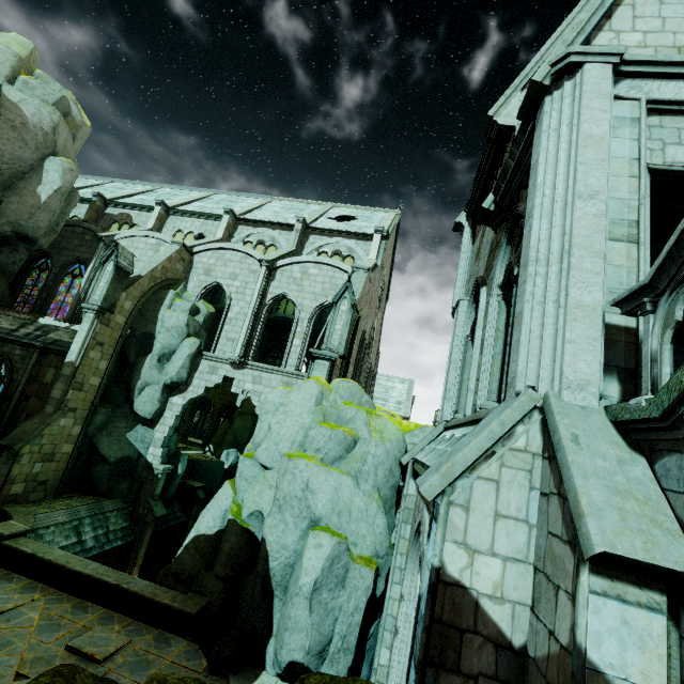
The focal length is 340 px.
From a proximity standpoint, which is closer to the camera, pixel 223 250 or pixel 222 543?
pixel 222 543

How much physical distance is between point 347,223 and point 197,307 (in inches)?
530

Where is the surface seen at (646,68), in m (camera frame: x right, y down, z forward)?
(4.56, -4.09, 5.12)

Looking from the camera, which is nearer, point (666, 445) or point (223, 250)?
point (666, 445)

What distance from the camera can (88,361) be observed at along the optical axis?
16453 millimetres

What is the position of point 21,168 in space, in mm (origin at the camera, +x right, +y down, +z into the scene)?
(-18499, -10037, 19766)

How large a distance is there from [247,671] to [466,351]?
1075cm

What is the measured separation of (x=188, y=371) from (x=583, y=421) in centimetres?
1926

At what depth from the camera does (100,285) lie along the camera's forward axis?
55.2 ft

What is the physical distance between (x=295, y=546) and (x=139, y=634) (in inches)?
196

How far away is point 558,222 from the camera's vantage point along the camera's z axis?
4723 millimetres

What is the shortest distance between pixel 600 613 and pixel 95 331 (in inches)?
781

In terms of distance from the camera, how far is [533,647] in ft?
11.1

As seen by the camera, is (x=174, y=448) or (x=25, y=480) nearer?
(x=25, y=480)

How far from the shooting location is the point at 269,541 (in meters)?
10.2

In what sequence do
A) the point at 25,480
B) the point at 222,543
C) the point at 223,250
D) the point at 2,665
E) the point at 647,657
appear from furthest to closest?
the point at 223,250, the point at 25,480, the point at 222,543, the point at 2,665, the point at 647,657

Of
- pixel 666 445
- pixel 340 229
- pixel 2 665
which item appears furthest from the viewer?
pixel 340 229

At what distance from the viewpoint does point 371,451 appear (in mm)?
10695

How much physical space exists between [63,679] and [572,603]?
22.6ft

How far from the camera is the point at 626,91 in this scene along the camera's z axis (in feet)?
16.9

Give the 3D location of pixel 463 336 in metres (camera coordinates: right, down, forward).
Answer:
(3.89, -0.19, 10.98)

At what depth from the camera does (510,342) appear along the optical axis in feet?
21.4

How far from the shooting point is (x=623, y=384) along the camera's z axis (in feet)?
13.2
